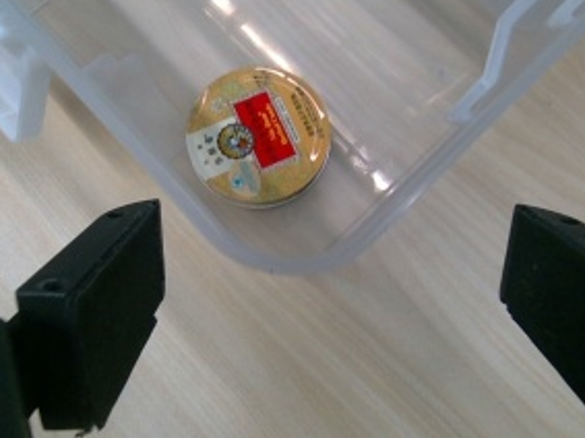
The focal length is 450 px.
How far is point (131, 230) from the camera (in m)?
0.08
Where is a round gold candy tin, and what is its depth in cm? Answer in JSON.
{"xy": [261, 129], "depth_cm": 21.1}
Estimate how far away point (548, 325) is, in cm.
8.2
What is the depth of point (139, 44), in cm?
25.6
